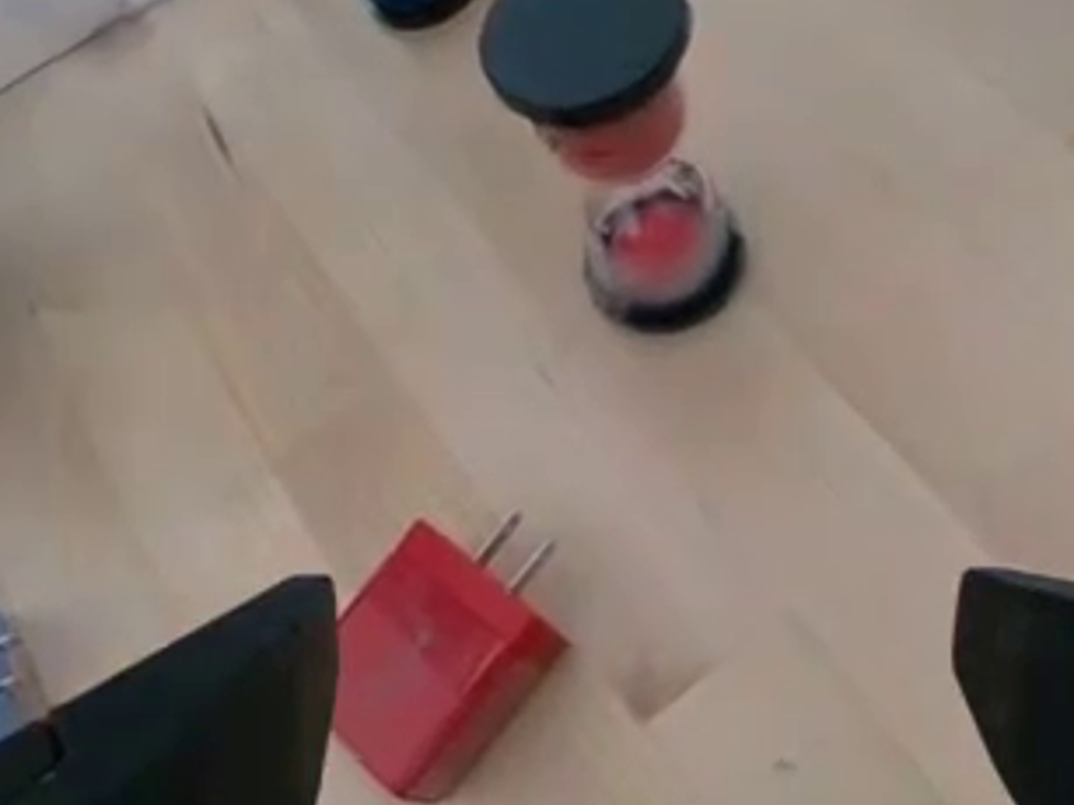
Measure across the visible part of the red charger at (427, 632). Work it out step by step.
True size: about 4.9 cm
Endpoints: (368, 585), (518, 705)
Apparent size = sqrt((518 - 368)^2 + (705 - 585)^2) = 192 px
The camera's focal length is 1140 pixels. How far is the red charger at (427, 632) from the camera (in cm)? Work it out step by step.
Distance from the camera = focal length * true size / apparent size = 1140 * 4.9 / 192 = 29.1 cm
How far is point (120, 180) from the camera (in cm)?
40.9
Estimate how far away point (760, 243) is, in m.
0.328
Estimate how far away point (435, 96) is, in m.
0.382
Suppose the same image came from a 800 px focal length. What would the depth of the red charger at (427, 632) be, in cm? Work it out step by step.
Distance from the camera = focal length * true size / apparent size = 800 * 4.9 / 192 = 20.4 cm
